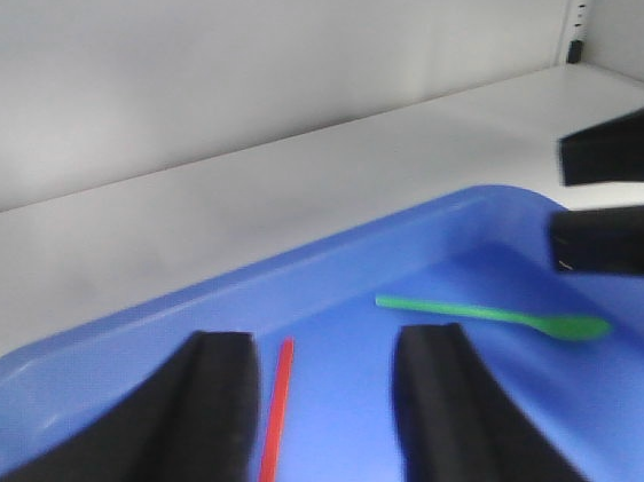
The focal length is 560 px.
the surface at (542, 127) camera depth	48.6 centimetres
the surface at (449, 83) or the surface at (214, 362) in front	The surface at (214, 362)
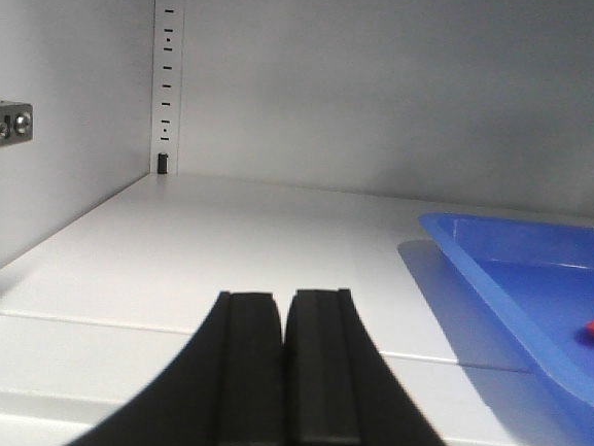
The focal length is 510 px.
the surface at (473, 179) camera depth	58.2 centimetres
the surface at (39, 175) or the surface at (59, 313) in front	The surface at (59, 313)
